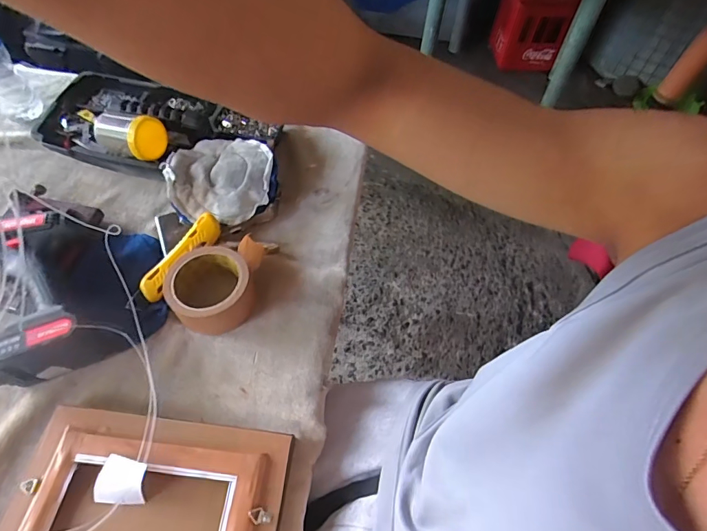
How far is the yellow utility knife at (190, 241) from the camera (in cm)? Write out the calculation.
Edge pixels: (217, 219), (144, 297)
Real size parallel to the image plane ≈ 13.5 cm
Size in pixels = √((217 - 144)² + (297 - 219)²) = 107 px
Focal length ≈ 430 px
Depth = focal length × real size / size in pixels = 430 × 13.5 / 107 = 54.3 cm
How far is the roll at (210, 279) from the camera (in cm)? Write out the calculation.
Edge pixels: (161, 290), (255, 290)
Real size parallel to the image plane ≈ 11.6 cm
Size in pixels = 255 - 161 = 94 px
Depth = focal length × real size / size in pixels = 430 × 11.6 / 94 = 53.1 cm
